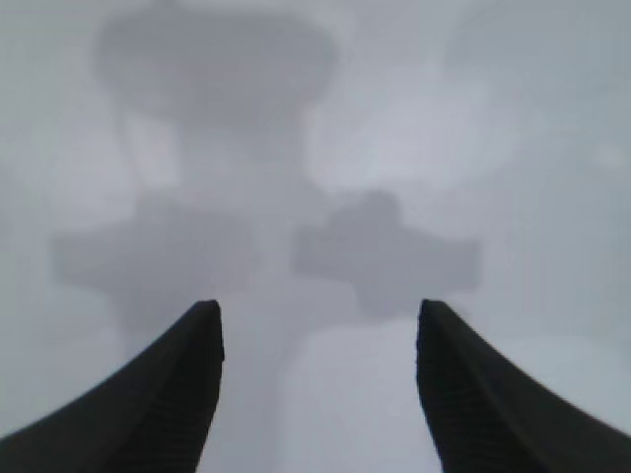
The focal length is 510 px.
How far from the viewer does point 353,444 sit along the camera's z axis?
21.1 cm

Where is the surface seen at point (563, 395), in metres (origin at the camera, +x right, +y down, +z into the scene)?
(0.098, 0.070, 0.208)

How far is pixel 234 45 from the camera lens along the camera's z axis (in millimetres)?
181

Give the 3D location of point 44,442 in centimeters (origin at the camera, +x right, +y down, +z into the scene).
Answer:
(-3.6, 2.8, 6.7)

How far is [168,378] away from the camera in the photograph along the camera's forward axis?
0.086m

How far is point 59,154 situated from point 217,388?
12.0 cm

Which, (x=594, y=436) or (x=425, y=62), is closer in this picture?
(x=594, y=436)

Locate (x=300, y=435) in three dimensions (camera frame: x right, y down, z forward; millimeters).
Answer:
(-9, 87, 210)

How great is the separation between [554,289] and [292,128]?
0.119 metres

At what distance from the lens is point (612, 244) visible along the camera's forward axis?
0.196 metres

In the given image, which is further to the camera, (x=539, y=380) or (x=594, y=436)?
(x=539, y=380)

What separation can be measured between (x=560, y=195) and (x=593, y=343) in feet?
0.203

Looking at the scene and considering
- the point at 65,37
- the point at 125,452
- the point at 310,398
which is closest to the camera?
the point at 125,452

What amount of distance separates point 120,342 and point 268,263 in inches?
2.63

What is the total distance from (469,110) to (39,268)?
6.77 inches

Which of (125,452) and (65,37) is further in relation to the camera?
(65,37)

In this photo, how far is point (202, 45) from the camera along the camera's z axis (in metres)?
0.181

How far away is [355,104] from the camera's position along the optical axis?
18.5cm

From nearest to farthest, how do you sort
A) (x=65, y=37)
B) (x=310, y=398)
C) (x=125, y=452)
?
(x=125, y=452), (x=65, y=37), (x=310, y=398)

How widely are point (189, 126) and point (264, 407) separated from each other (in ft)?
0.377

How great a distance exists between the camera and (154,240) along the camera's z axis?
194 mm

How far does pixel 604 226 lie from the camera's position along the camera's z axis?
0.195 meters

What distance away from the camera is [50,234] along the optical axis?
19.4 cm
